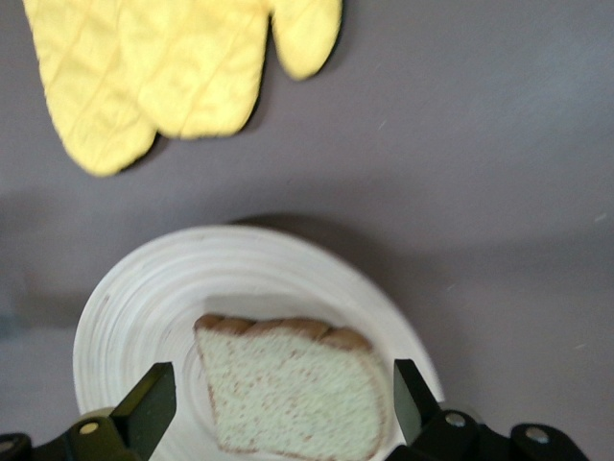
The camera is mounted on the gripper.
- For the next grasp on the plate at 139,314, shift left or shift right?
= left
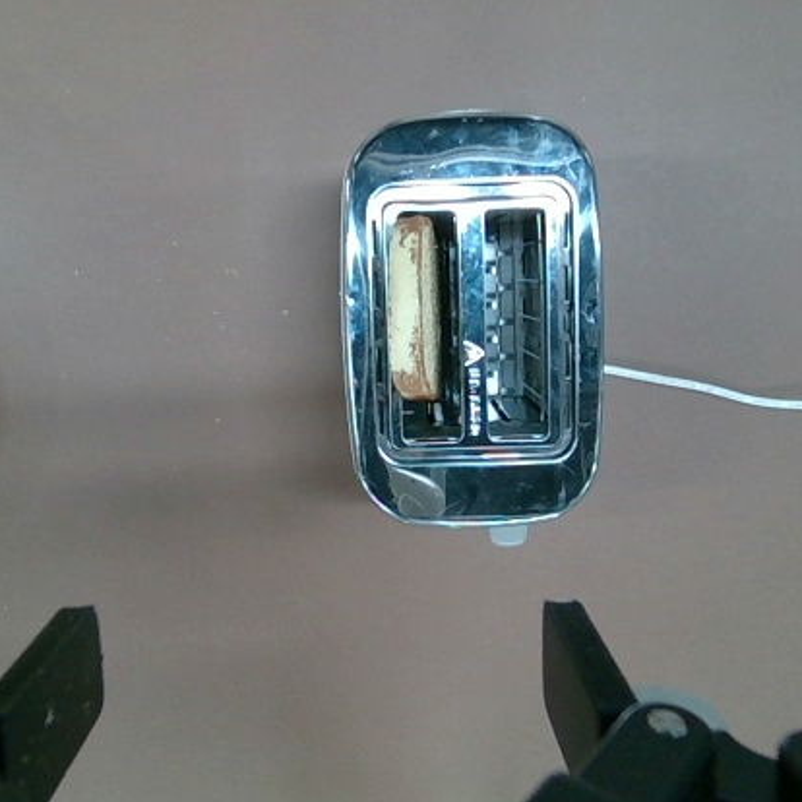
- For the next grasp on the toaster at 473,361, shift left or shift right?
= right
